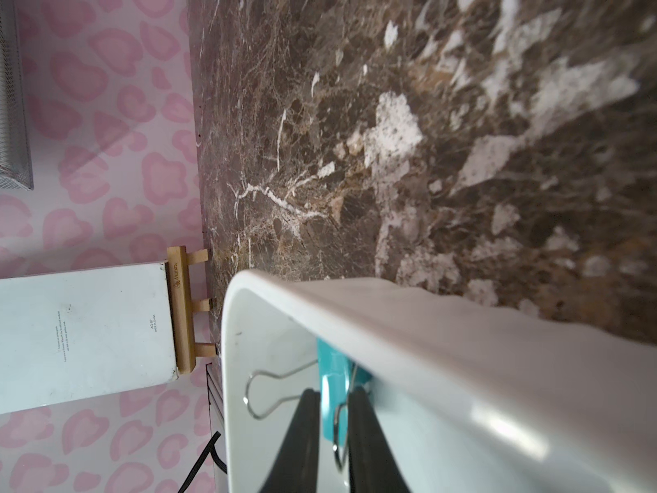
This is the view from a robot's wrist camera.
Can you tell how far pixel (77, 472) is from the camera in centimeters? No need to be exact. Return JSON.
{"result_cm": 46}
Depth check: is pixel (329, 33) in front of pixel (435, 276) from the camera's point of view? Return JSON.
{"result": false}
Looking at this photo, what's the depth of pixel (14, 212) in centimeters? No need to be exact. Return JSON.
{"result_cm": 42}
quick q: pixel (268, 157) under 50 centimeters from the cam? Return JSON.
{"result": true}
Now determine: pixel (362, 460) or pixel (6, 168), which is farther from the camera? Return JSON.
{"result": "pixel (6, 168)"}
Quick check: how far is pixel (362, 460) from pixel (77, 472) in centimeters? No need to be exact. Return JSON.
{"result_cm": 66}
